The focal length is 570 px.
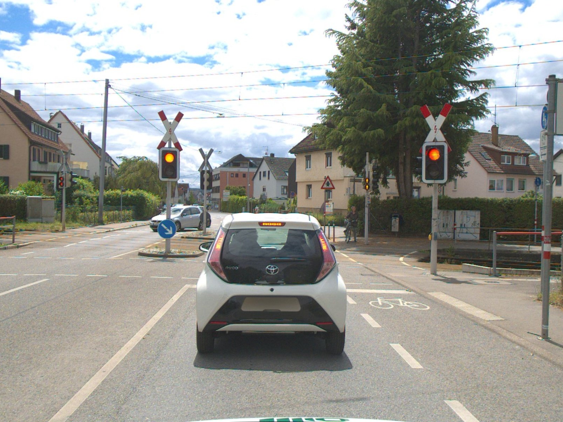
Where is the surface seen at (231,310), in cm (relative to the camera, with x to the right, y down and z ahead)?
(-50, 95, 570)

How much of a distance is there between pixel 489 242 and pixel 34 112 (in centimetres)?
6073

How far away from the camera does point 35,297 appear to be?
9.44 meters

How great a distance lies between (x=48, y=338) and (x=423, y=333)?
4581mm

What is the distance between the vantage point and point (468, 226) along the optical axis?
27286mm

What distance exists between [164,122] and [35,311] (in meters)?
10.6

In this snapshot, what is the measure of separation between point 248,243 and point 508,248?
20760 mm

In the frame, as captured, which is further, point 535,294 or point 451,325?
point 535,294

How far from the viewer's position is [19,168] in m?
53.9

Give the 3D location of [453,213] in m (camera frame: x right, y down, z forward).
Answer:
(8.29, 0.13, 27.54)

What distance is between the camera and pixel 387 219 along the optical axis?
96.1ft

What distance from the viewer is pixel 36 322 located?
7489 mm

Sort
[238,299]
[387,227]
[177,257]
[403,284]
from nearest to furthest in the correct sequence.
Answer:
[238,299] → [403,284] → [177,257] → [387,227]

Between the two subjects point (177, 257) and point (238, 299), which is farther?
point (177, 257)

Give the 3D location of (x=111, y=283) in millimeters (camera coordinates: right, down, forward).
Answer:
(-3417, 1391, 11397)

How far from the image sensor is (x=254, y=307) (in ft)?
18.0

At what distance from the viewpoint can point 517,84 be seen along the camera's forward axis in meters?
17.6

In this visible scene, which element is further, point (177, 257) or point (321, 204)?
point (321, 204)

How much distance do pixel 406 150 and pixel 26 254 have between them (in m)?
18.9

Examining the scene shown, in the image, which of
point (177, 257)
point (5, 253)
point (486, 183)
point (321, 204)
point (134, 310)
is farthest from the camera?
point (486, 183)

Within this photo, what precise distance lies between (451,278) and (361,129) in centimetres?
1411

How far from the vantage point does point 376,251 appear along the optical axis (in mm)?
23768

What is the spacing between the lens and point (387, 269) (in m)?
15.9
